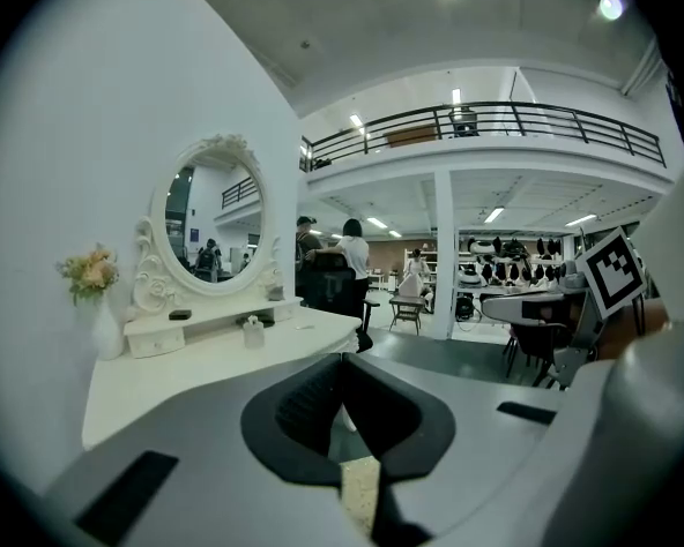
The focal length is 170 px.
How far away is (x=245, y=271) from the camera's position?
0.811 m

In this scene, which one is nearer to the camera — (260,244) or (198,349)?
(198,349)

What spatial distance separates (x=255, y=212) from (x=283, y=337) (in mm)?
651

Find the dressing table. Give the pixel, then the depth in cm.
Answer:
(202, 364), 41.2 cm

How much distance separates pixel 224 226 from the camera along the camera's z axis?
721mm

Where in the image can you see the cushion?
(359, 491)

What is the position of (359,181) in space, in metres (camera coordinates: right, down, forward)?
(0.310, -1.583, 2.794)

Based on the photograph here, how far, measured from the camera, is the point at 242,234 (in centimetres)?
80.3

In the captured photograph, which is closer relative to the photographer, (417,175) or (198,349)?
(198,349)

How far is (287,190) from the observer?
989 millimetres

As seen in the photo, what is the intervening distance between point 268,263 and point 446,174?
105.59 inches

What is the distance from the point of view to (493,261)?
2020mm

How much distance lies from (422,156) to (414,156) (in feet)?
0.411

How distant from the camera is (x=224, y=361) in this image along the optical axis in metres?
0.450

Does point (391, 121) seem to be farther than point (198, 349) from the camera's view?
Yes

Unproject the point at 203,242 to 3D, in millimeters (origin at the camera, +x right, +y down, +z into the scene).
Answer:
(-601, -131, 640)

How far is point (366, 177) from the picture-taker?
107.28 inches

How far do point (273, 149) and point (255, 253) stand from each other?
0.623m

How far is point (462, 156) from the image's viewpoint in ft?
6.536
